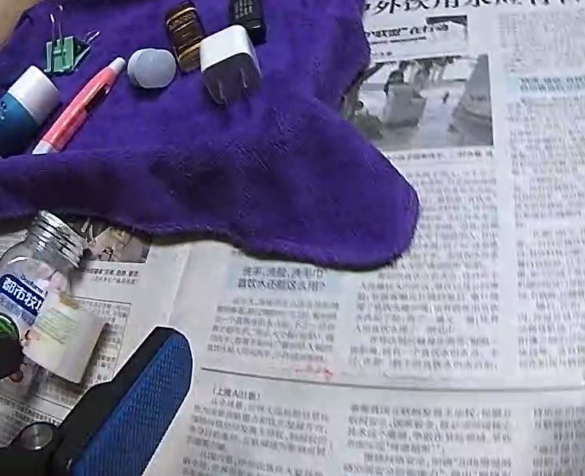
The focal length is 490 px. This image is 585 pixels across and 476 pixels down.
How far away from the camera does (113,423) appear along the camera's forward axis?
3.31 inches

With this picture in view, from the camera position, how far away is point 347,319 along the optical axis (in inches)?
6.65

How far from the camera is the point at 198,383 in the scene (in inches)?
6.96

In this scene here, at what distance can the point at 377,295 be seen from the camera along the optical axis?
170mm

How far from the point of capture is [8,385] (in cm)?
21.1

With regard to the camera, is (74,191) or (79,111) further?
(79,111)

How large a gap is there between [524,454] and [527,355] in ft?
0.107

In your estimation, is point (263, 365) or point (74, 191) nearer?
point (263, 365)

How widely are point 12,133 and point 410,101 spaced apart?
10.19 inches

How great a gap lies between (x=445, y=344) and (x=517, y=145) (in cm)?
8.7

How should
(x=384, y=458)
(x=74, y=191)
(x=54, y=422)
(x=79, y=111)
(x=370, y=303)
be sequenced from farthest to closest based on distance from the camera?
(x=79, y=111) > (x=74, y=191) > (x=54, y=422) > (x=370, y=303) > (x=384, y=458)

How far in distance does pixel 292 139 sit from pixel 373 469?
114 mm

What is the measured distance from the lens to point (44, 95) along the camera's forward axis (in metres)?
0.298

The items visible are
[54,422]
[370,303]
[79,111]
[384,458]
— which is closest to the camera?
[384,458]

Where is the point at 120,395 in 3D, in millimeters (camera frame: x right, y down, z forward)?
(-35, 31, 91)

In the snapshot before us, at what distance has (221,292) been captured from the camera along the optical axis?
19.4 centimetres

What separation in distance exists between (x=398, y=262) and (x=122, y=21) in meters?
0.320

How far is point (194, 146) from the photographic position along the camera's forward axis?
0.185 metres

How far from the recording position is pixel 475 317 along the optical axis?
0.500 ft

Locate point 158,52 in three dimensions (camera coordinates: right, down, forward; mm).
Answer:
(-82, -104, 265)

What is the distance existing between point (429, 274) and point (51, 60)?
0.343 metres

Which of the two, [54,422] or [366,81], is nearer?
[54,422]

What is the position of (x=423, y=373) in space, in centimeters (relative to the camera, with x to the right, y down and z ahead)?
(4.0, 4.4, 15.0)
